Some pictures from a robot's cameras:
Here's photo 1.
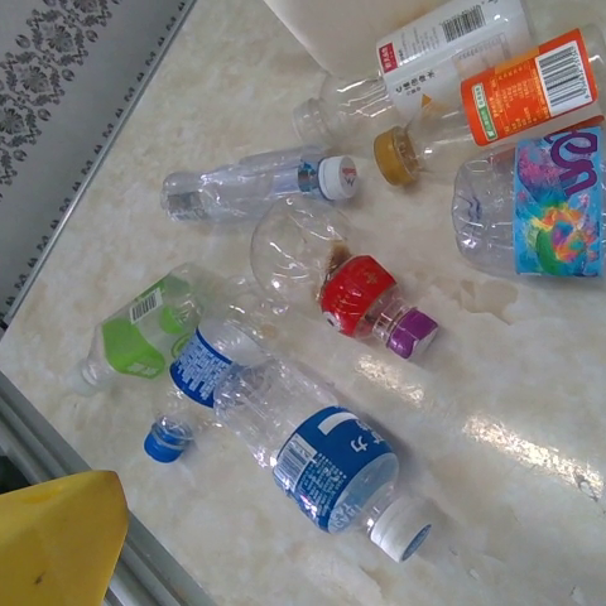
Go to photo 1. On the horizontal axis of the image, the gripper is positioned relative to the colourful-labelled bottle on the left.
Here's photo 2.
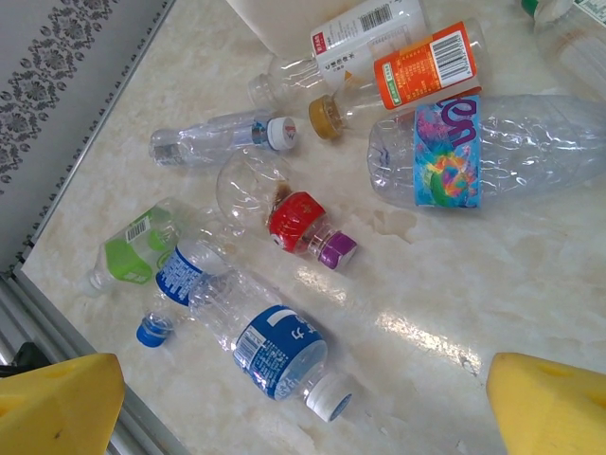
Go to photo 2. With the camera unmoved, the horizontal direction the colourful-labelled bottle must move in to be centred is left.
